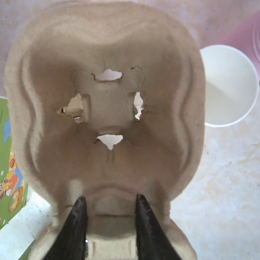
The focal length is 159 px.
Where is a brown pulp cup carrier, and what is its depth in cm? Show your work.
Pixel: (106, 52)
Edges: (11, 131), (204, 131)
Span in the image = 204 - 11 = 193 px
Real span: about 10.5 cm
Distance = focal length * real span / span in the image = 159 * 10.5 / 193 = 8.7 cm
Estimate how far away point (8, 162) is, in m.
0.27
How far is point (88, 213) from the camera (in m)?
0.09
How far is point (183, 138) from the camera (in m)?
0.09
